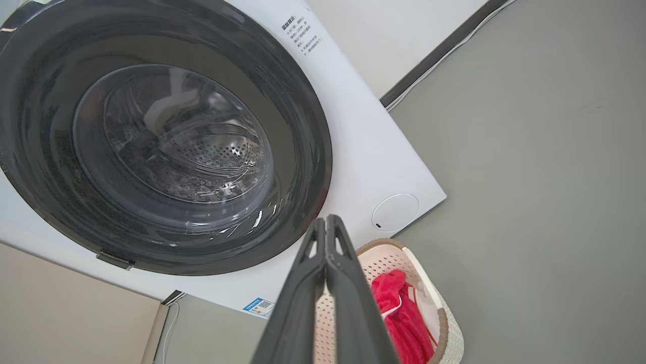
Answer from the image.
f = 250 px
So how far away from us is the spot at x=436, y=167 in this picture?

I'd estimate 71.6cm.

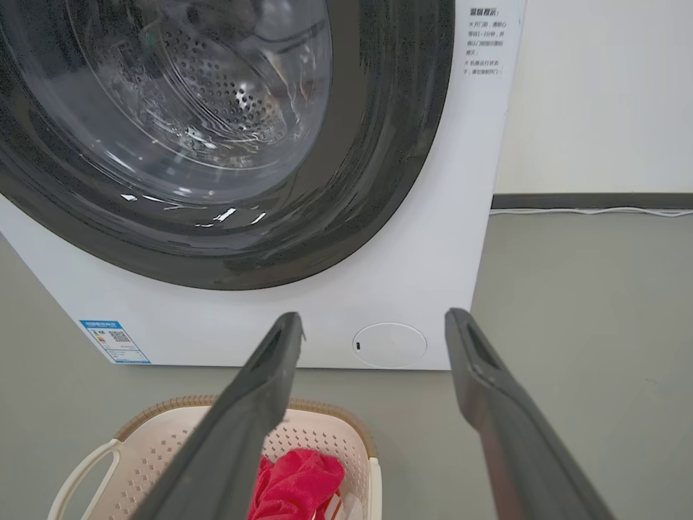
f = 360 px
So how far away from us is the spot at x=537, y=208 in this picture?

I'd estimate 103.8cm.

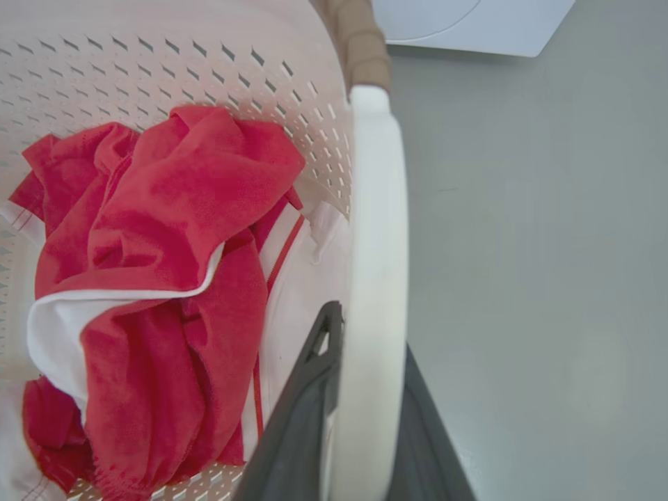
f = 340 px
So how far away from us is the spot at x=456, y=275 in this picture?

I'd estimate 24.2cm.

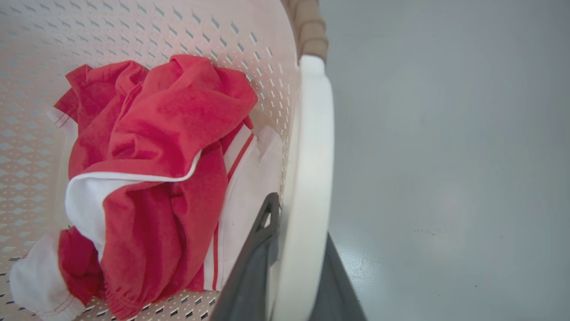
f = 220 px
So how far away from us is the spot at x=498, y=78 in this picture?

I'd estimate 28.5cm.

